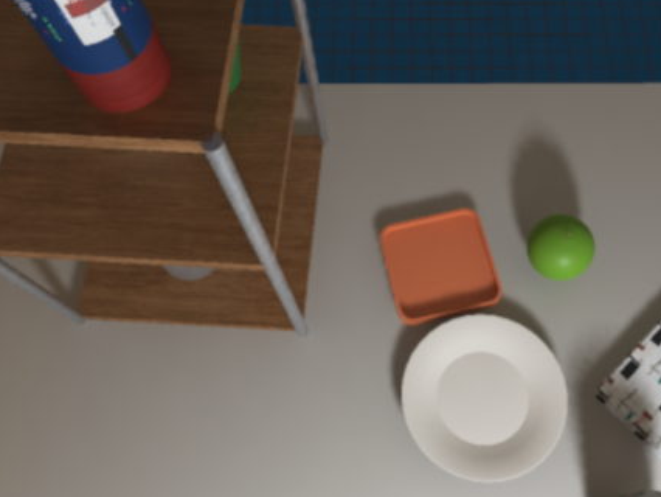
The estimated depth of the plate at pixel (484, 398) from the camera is 81 cm.
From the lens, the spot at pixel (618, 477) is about 77 cm away.
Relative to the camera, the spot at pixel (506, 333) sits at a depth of 82 cm.
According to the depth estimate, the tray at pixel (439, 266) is 88 cm from the camera.
